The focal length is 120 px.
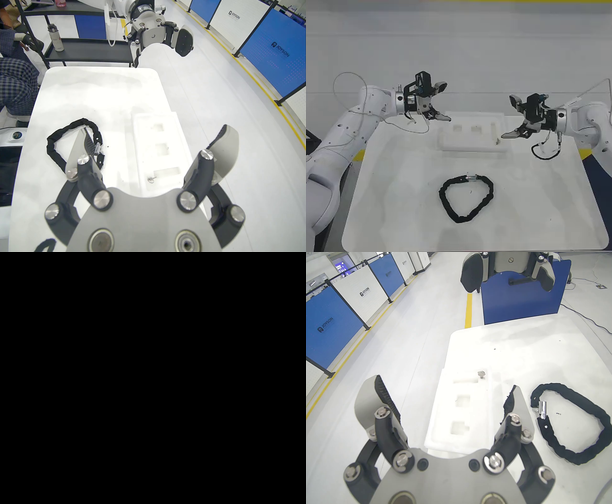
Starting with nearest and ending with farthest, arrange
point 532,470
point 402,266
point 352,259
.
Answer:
1. point 532,470
2. point 352,259
3. point 402,266

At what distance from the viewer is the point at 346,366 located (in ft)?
6.861

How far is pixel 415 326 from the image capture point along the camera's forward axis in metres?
2.238

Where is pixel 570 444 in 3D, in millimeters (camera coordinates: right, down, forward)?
(286, 170, 305)

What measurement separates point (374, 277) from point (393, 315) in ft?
4.862

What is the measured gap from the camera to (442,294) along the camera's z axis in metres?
2.827

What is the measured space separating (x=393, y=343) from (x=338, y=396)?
118.7 cm

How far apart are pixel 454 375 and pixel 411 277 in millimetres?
6526

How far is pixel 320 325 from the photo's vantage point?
194.4cm

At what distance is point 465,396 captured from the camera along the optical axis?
42.9cm

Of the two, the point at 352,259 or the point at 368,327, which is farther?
the point at 352,259

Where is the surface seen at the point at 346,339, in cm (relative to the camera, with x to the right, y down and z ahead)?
(-248.8, -86.7, 242.3)

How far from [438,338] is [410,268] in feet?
16.775

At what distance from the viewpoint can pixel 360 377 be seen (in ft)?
5.781

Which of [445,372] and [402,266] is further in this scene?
[402,266]

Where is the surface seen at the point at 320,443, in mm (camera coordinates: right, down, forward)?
(-1693, 803, 1210)

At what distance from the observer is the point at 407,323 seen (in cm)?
238.5

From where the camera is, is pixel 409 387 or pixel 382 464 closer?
pixel 382 464

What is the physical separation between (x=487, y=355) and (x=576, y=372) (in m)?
0.318

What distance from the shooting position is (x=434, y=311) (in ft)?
7.922

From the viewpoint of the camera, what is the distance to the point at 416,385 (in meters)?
1.394

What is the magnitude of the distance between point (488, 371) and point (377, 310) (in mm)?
4345

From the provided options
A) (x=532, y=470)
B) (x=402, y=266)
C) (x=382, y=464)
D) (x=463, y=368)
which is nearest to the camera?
(x=532, y=470)
